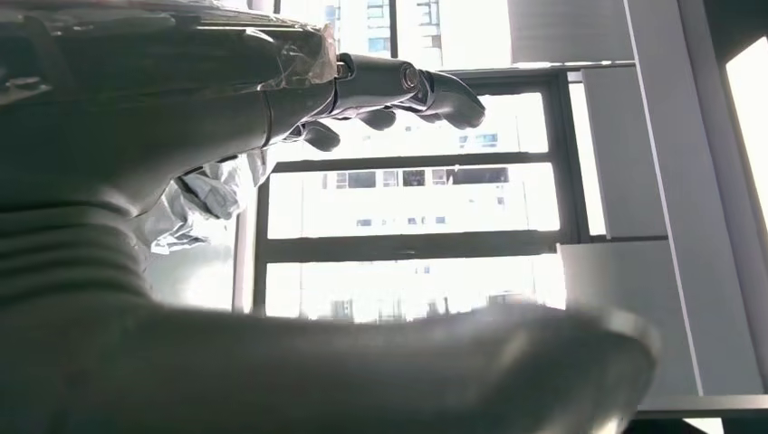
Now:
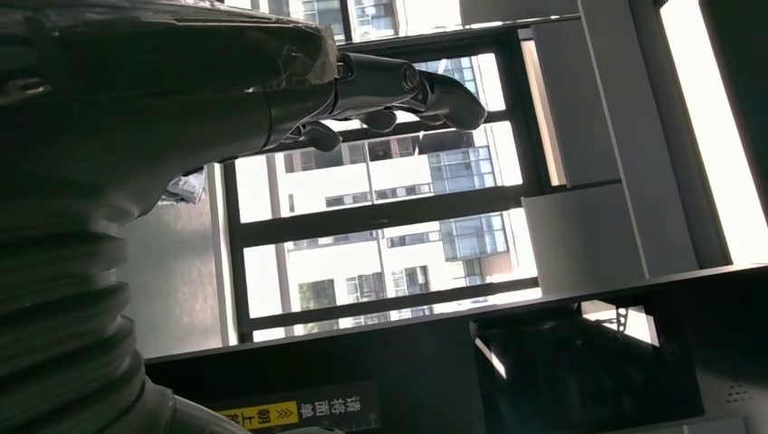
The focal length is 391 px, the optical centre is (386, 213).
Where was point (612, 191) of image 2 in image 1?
[657, 247]
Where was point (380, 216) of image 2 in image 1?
[408, 247]
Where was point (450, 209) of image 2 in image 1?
[480, 247]
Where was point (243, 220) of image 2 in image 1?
[270, 236]
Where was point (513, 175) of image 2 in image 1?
[551, 221]
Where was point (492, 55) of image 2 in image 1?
[537, 95]
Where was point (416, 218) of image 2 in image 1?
[443, 253]
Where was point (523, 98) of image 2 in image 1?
[568, 141]
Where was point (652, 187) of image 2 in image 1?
[702, 248]
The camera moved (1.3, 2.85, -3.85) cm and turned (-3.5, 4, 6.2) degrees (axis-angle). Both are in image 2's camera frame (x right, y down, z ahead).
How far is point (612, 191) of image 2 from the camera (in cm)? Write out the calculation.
Match in image 1: (657, 247)
Lens distortion: small
Without the rotation = (657, 247) rotated by (3.5, -4, -6.2) degrees = (619, 195)
Shift in x = 619 − 612 = 7 px, too small to triangulate
Estimated depth ≈ 191.5 cm
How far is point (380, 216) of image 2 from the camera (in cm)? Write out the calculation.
Match in image 1: (408, 247)
Lens distortion: small
Without the rotation = (408, 247) rotated by (3.5, -4, -6.2) degrees = (383, 222)
Shift in y = 222 − 216 = 6 px, too small to triangulate
Estimated depth ≈ 196.4 cm
